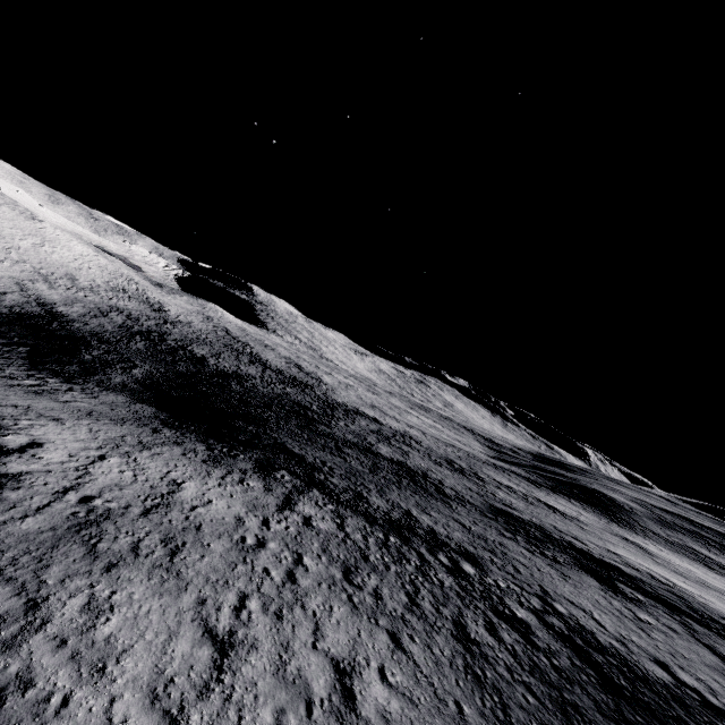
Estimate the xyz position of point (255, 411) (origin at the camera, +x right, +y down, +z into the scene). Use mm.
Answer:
(-13492, 6211, 45688)

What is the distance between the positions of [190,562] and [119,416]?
22427mm

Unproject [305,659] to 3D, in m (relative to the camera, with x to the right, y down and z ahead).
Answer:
(-1.49, 7.72, 9.41)

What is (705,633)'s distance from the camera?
20.3 meters

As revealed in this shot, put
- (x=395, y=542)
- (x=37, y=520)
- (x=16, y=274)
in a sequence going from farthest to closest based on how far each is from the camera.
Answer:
(x=16, y=274)
(x=395, y=542)
(x=37, y=520)

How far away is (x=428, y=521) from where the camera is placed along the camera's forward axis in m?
25.1

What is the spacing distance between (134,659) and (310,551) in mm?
8408

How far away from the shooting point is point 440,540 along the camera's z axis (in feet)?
72.6

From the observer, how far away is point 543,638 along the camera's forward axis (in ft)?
48.1

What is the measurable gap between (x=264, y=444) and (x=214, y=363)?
42.8 m

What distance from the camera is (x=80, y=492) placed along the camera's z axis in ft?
45.2

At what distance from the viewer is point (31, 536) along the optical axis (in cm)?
1027

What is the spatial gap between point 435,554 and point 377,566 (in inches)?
201

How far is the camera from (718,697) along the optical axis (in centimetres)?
1428

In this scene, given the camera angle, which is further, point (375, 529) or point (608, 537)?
point (608, 537)

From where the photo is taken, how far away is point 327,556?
1547 centimetres

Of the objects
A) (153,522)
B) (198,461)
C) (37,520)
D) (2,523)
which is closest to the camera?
(2,523)

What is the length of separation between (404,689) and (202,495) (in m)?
12.0

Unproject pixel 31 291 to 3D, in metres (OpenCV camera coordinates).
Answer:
(-58.04, -12.40, 63.50)

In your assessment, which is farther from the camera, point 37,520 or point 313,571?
point 313,571

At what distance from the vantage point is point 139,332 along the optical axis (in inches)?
2744

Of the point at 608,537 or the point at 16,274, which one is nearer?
the point at 608,537

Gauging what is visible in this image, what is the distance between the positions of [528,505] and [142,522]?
1643 inches
